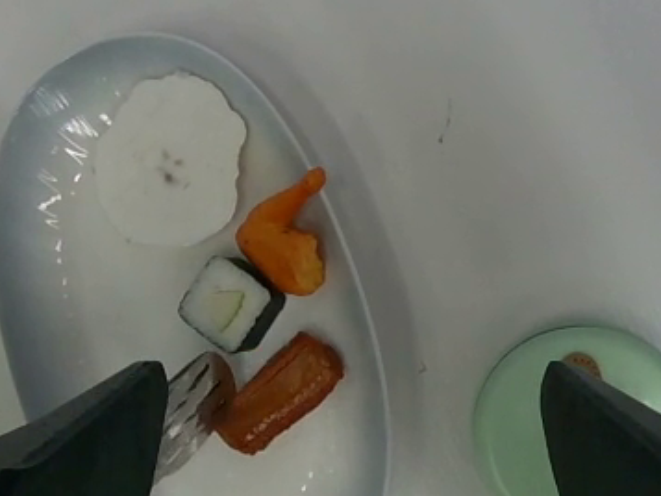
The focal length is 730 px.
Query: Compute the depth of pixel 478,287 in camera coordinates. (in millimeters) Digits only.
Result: 375
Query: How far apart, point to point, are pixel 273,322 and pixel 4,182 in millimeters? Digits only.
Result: 168
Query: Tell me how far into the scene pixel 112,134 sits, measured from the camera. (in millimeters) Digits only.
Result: 405
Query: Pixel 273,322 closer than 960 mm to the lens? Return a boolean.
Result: true
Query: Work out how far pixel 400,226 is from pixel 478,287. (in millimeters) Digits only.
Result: 52
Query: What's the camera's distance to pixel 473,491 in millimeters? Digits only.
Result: 366
